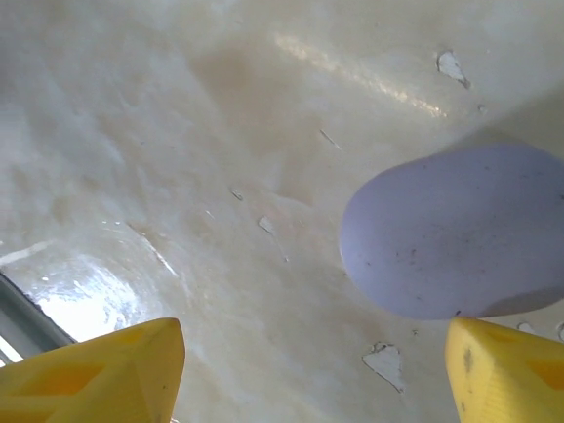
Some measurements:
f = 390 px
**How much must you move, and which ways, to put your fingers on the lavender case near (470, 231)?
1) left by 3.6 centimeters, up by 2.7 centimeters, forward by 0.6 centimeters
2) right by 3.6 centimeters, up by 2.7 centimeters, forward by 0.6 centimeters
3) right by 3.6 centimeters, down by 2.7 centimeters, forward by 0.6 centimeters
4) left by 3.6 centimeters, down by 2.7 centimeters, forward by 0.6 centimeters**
2)

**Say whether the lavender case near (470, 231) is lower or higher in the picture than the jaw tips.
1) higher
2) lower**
1)

